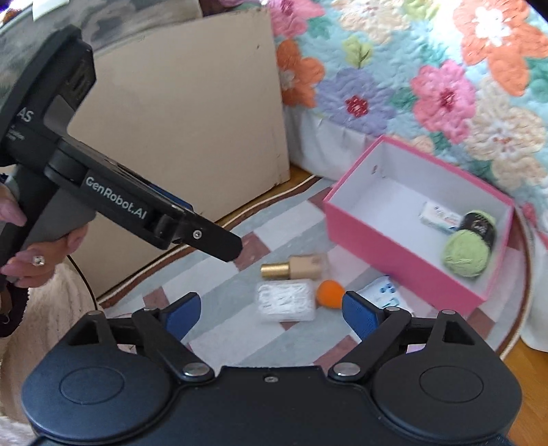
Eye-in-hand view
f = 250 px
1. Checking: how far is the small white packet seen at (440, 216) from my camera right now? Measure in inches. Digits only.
15.4
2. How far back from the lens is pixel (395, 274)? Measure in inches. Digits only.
14.4
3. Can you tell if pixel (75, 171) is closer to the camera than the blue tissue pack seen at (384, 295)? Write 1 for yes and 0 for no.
1
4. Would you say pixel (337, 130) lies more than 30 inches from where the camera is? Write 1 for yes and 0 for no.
0
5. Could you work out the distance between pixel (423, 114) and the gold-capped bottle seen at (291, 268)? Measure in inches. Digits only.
14.6
